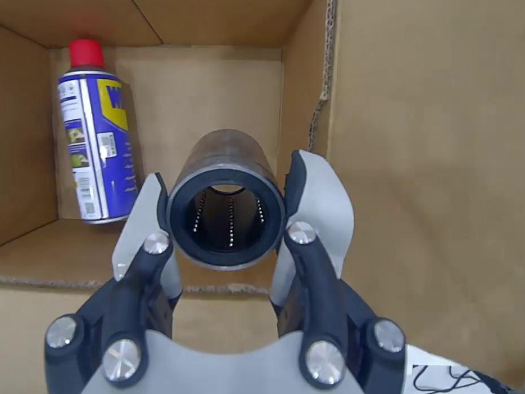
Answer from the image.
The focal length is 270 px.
Query: Could the gripper sweep through the whole right half of the photo and hit the part of the box at <417, 113>?
(A) no
(B) yes
Result: B
Query: Moving the box at <417, 113> the least distance sideways to touch a side border, which border, right or left, would it touch?
(A) left
(B) right
Result: B
